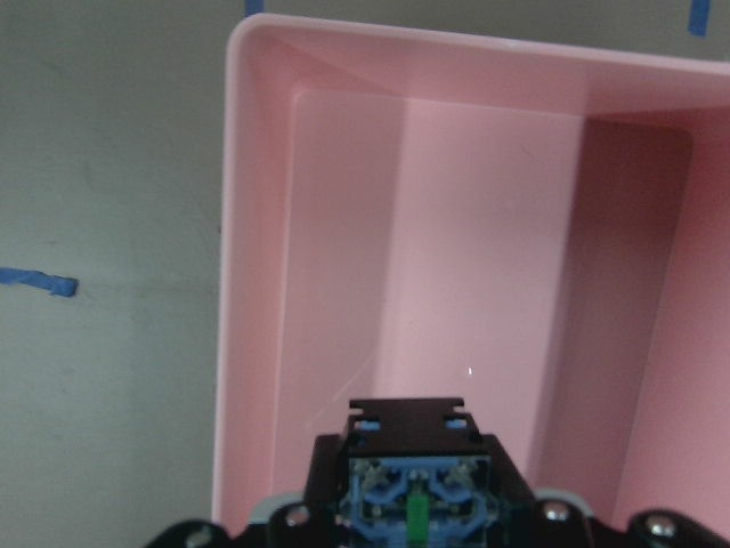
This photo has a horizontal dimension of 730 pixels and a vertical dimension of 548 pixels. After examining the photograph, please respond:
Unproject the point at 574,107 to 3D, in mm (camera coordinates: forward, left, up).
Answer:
(266, -105, 84)

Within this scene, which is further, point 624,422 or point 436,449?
point 624,422

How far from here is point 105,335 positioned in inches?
12.36

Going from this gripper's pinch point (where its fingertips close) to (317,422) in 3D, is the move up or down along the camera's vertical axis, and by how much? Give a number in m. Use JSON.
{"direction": "down", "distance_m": 0.031}

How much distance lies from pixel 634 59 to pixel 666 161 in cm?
13.2

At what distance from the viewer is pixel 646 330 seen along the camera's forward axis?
307 millimetres

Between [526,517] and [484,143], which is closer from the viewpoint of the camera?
[526,517]

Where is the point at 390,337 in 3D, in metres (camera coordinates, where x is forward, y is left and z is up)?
(0.308, -0.014, -0.036)

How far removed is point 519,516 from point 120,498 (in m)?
0.305

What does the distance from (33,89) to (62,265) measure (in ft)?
0.320

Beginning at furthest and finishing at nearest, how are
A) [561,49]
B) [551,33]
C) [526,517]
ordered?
1. [551,33]
2. [561,49]
3. [526,517]

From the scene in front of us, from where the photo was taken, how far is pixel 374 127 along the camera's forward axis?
28.5cm

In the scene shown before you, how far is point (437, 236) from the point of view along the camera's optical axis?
0.297m

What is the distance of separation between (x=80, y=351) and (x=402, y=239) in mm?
203

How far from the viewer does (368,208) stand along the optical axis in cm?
29.3

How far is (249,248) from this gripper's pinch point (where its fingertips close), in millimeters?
114

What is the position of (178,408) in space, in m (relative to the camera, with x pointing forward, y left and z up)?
(0.322, 0.114, -0.081)

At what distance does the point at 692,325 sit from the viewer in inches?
11.09

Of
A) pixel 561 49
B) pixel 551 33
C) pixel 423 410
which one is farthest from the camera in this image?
pixel 551 33

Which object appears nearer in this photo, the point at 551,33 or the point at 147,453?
the point at 551,33

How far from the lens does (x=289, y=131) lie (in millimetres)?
283

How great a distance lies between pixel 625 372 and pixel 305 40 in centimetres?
25.6

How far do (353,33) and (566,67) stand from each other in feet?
0.259

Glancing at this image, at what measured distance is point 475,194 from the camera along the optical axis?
293mm

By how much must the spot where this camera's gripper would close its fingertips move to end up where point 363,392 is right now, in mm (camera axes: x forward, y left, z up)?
(153, 14, -11)

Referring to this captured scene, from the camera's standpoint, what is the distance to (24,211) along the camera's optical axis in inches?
11.81

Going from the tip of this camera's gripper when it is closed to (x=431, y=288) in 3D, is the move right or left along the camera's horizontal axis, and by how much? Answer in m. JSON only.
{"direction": "right", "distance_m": 0.025}
